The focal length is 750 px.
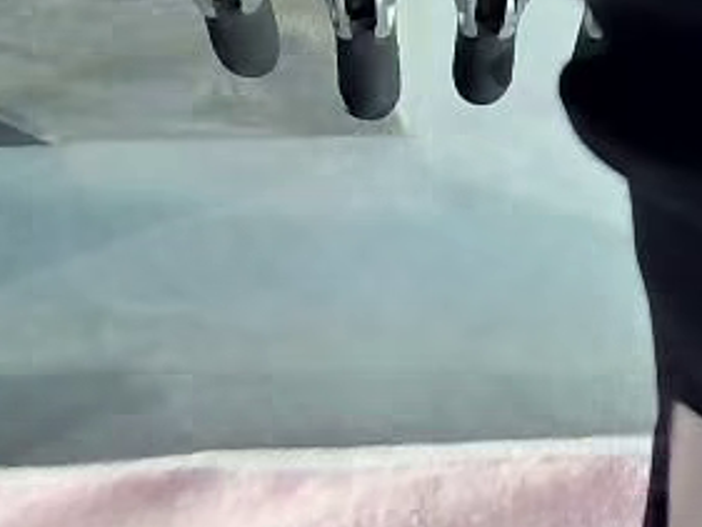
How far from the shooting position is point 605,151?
6.5cm

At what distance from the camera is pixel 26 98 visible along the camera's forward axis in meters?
0.27

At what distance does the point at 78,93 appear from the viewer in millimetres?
265

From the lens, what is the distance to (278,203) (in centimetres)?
28.6

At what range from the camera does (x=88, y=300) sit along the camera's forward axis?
0.979 ft

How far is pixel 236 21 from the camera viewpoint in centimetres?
16.3

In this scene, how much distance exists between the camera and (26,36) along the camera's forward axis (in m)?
0.21

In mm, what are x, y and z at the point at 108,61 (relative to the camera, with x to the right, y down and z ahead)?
(-72, -61, 234)

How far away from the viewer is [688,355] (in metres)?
0.07

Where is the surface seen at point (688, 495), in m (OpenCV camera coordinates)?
(0.034, 0.023, 0.074)

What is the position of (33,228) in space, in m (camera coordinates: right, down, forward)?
(-0.119, -0.014, 0.306)

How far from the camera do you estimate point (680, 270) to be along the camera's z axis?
64 mm
